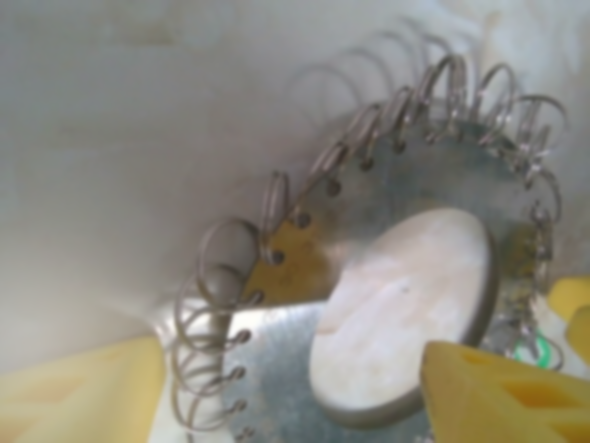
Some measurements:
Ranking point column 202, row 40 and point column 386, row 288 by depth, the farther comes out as point column 386, row 288.
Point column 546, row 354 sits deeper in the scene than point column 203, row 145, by 112 millimeters.
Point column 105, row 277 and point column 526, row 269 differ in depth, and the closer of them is point column 105, row 277.
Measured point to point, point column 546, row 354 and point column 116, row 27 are 241 millimeters apart.
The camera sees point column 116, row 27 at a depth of 70 millimeters.
